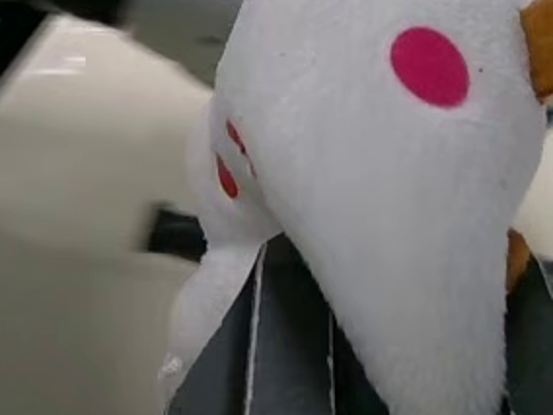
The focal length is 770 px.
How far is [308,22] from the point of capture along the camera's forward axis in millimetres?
79

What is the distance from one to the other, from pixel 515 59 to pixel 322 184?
0.92 inches

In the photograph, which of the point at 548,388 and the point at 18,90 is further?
the point at 18,90

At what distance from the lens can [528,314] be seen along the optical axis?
7.0 centimetres

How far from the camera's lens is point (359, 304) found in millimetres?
67

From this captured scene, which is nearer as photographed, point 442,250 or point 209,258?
point 442,250

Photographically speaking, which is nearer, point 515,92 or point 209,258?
point 515,92

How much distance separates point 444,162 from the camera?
6.9 centimetres

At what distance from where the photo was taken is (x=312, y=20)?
0.258 feet

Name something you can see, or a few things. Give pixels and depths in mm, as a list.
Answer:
- white plush zipper charm (382, 143): 70 mm

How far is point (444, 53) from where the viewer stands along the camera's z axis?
7.4cm

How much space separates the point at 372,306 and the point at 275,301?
11 mm

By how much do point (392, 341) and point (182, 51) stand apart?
0.206 m

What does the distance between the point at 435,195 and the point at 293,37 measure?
2.4cm

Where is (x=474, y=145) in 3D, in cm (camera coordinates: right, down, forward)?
(1.8, -0.6, 7.1)

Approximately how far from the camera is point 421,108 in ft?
0.233

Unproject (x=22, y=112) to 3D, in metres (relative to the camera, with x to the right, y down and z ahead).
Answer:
(-0.109, -0.041, 0.330)

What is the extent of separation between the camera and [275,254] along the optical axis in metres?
0.081
